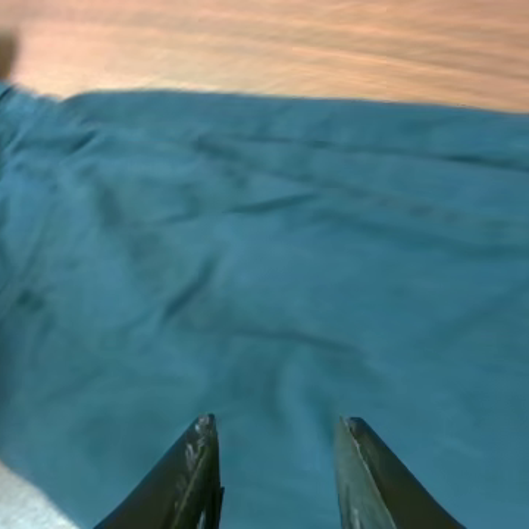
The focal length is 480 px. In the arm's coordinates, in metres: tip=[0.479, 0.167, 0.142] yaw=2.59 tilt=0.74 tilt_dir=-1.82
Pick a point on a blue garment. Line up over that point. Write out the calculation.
Blue garment: at (466, 276)
Spot straight below the gripper: (369, 413)
Offset right in the image ≈ 0.051 m
Offset up in the image ≈ 0.066 m
Image right, in the arm's axes = (cos(yaw), sin(yaw)) = (cos(2.59), sin(2.59)) = (-0.852, 0.524)
Image up, in the arm's axes = (-sin(yaw), cos(yaw)) = (-0.524, -0.852)
Move = offset right × image right + offset up × image up = 0.051 × (-0.852, 0.524) + 0.066 × (-0.524, -0.852) = (-0.078, -0.030) m
New position = tip + move = (0.479, 0.167) + (-0.078, -0.030) = (0.401, 0.137) m
Distance to move = √((-0.078)² + (-0.030)²) = 0.084 m
Lined up already (within 0.02 m)? 0.084 ≥ 0.02, so no
